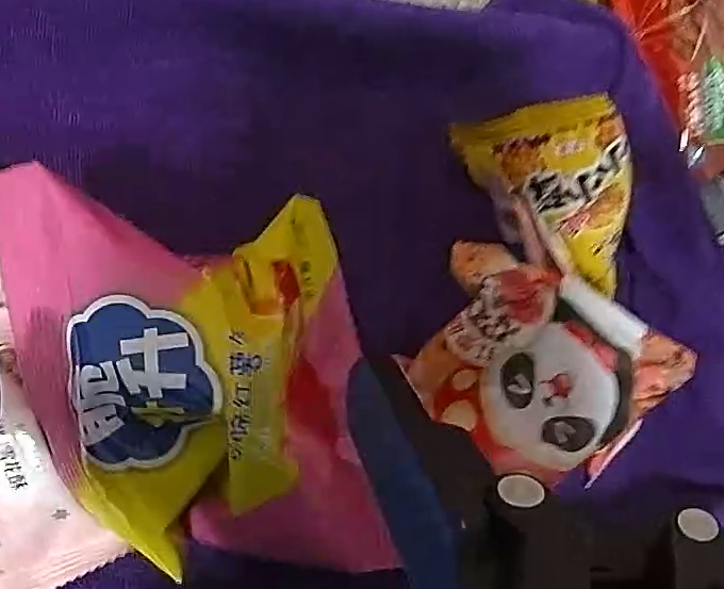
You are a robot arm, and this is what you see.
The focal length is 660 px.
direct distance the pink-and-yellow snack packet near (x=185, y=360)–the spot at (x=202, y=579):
8.1 cm
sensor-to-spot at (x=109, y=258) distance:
12.1 cm
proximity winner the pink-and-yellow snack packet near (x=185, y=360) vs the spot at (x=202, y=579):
the pink-and-yellow snack packet near (x=185, y=360)
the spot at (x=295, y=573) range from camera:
17.2 cm
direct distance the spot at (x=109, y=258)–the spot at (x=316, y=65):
12.6 cm
